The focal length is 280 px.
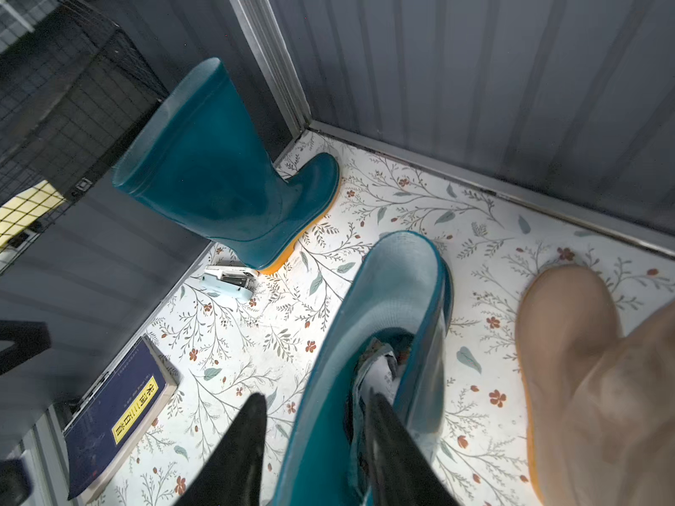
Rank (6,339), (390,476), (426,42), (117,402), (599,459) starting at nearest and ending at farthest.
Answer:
(390,476), (6,339), (599,459), (426,42), (117,402)

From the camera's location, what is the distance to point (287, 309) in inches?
17.63

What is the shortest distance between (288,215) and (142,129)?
0.217 metres

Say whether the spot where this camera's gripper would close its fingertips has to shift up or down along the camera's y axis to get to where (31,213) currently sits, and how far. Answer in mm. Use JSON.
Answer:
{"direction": "up", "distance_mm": 85}

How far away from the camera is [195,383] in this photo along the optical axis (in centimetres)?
43.6

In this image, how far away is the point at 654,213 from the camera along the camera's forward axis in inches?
14.59

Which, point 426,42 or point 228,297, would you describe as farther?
point 228,297

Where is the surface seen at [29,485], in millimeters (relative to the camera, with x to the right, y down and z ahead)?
(-104, 74, 91)

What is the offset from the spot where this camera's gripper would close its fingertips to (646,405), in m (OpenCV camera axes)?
(0.173, 0.028, 0.072)

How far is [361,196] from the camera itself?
50.2 cm

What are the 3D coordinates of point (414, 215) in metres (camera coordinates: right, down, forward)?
(0.121, -0.056, 0.459)

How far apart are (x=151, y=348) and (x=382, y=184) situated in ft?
1.585

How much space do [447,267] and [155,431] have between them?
0.492 m

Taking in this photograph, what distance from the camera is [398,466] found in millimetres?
66

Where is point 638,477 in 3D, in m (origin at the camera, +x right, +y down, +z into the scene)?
(0.161, 0.113, 0.166)

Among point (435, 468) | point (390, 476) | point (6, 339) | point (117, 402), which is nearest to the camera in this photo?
point (390, 476)

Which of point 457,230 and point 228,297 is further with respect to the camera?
point 228,297

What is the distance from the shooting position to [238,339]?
1.469 ft

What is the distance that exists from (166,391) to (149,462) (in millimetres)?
91

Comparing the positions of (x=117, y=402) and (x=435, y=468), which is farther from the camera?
(x=117, y=402)

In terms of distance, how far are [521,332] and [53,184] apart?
0.514 metres

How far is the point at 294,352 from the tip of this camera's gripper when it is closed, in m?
0.337

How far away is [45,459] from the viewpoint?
0.448 m

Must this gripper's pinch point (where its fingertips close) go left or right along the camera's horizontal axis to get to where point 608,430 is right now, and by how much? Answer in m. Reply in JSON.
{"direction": "right", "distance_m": 0.181}

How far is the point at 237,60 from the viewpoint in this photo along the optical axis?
49.7 cm

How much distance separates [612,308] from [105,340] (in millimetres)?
758

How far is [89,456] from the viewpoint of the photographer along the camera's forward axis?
16.18 inches
